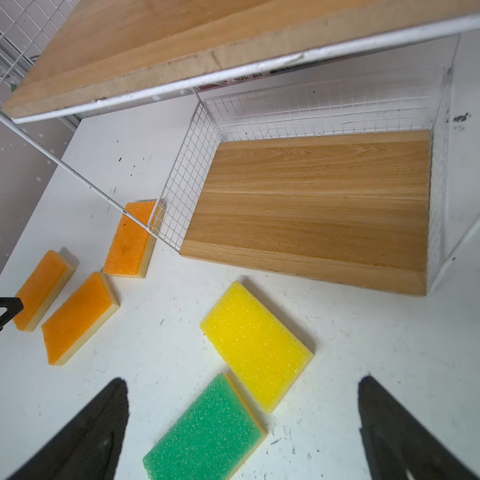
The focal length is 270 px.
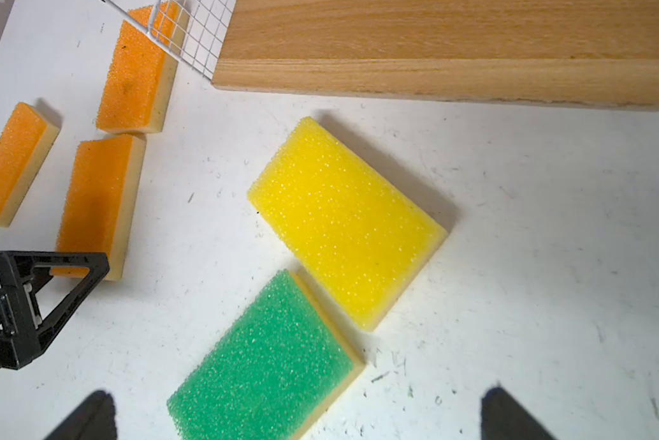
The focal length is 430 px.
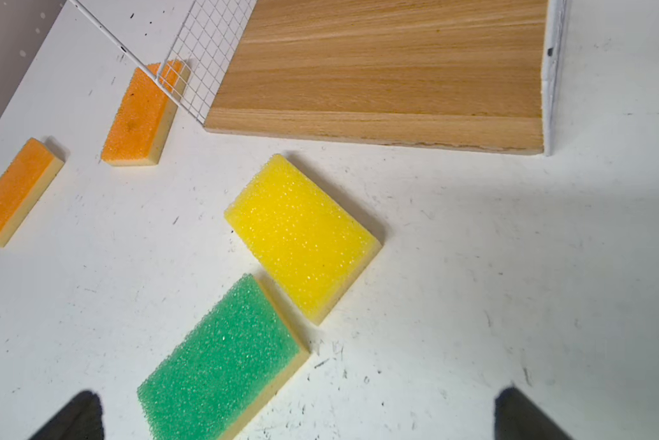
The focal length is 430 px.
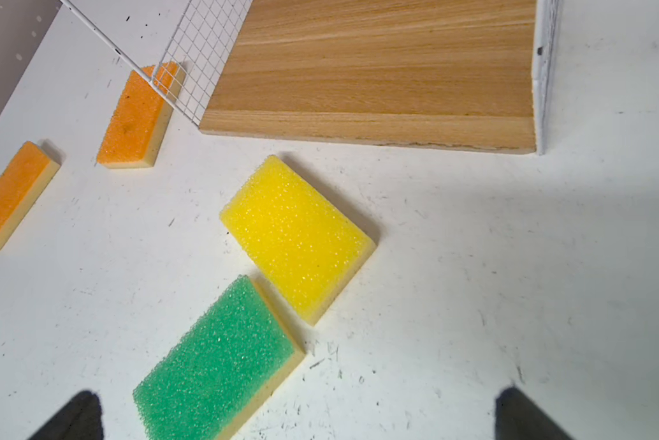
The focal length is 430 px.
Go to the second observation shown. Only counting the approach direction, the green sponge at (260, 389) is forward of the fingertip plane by 10.7 centimeters.
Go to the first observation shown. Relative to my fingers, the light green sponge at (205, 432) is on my left.
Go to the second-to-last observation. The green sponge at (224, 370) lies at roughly 29.1 centimeters from the camera.
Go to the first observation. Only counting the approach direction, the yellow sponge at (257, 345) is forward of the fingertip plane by 14.2 centimeters.
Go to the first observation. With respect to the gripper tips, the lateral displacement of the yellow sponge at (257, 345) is 1.7 centimeters to the right.
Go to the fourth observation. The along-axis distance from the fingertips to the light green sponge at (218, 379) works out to 13.5 centimeters.
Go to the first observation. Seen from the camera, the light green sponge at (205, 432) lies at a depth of 26.6 centimeters.
